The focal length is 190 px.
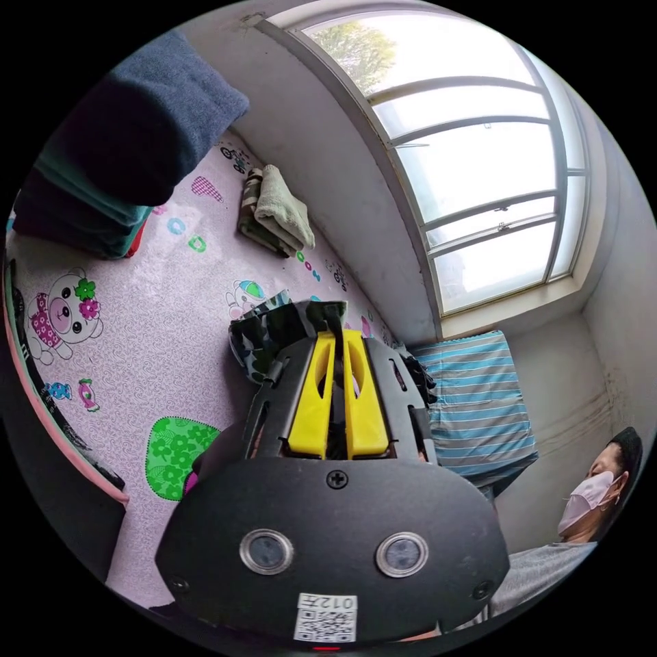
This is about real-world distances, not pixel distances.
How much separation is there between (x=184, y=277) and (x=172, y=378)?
0.631ft

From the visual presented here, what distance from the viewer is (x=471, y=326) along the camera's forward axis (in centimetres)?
172.9

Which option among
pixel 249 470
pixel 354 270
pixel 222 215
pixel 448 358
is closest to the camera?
pixel 249 470

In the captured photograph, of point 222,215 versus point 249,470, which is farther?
point 222,215

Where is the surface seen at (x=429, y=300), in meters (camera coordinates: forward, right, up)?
(1.399, 0.781, 0.265)

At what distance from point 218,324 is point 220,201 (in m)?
0.371

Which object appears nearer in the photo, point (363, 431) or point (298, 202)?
point (363, 431)

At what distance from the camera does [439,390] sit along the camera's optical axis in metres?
1.544

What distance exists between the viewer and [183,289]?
0.297m

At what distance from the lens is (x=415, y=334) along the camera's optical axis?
1809 mm

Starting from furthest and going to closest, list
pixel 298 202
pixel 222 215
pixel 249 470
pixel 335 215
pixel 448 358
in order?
pixel 448 358 > pixel 335 215 > pixel 298 202 > pixel 222 215 > pixel 249 470

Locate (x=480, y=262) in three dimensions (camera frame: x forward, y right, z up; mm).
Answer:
(1351, 1338, 643)

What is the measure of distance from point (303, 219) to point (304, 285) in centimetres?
23.3

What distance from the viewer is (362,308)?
123.4 cm

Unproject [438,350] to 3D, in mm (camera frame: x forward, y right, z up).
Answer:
(1781, 1093, -159)

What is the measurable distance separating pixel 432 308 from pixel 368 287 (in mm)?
607

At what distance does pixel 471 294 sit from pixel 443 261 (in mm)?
631

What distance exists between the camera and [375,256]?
3.635ft

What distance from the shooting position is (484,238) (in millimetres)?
1105

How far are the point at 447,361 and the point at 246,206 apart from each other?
1.920 m

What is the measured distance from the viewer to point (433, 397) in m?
1.297

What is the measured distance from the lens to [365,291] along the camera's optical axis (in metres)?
1.369

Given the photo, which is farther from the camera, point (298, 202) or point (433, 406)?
point (433, 406)
